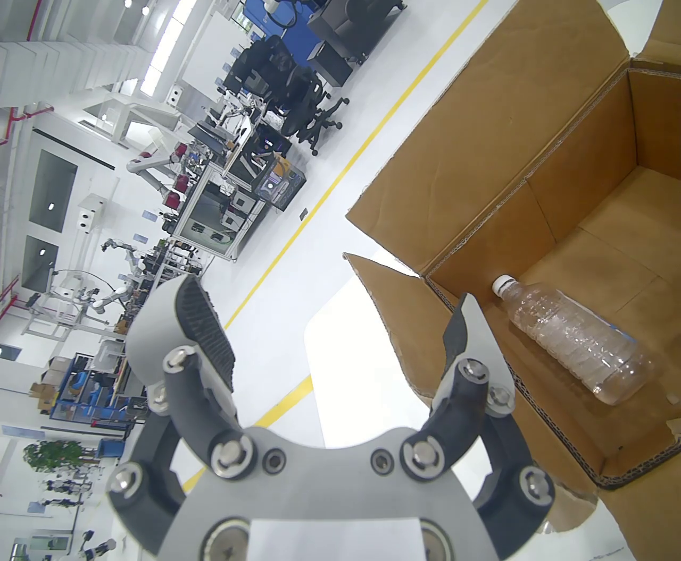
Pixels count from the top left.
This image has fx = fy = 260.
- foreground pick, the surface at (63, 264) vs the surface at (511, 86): the surface at (511, 86)
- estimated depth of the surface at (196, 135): 99.8 inches
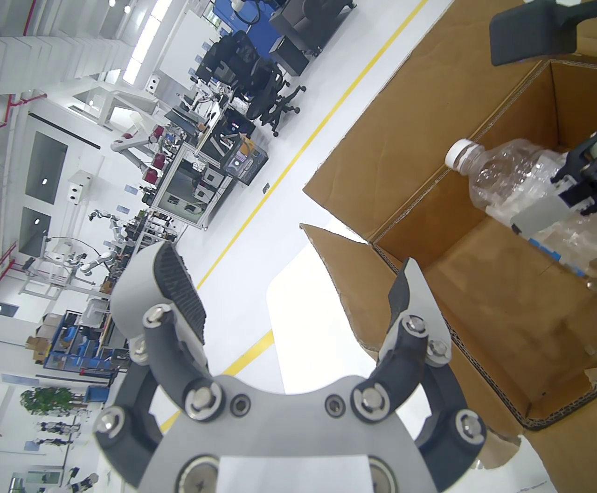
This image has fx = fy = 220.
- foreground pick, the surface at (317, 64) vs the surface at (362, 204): the surface at (362, 204)
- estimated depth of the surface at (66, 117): 187.3 inches
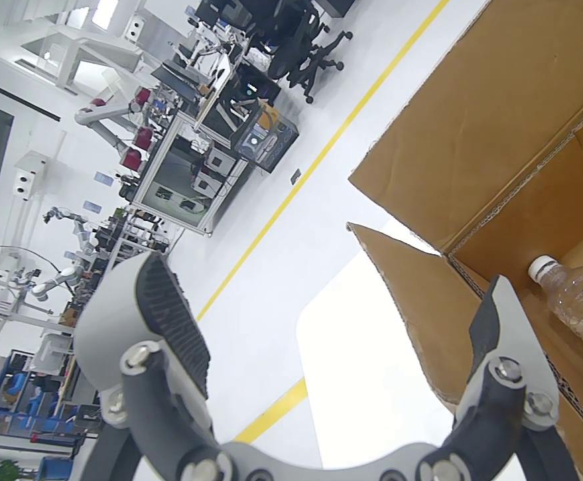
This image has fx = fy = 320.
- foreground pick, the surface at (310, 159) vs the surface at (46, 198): the surface at (310, 159)
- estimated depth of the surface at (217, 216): 153.6 inches
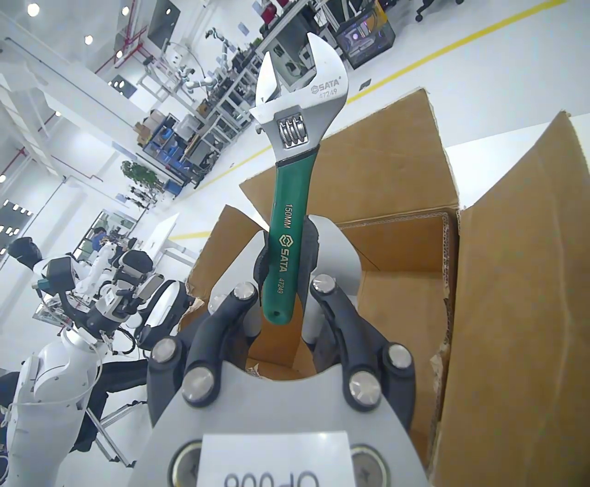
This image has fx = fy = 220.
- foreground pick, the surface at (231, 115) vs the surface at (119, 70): the surface at (231, 115)
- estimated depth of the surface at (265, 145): 134.0 inches
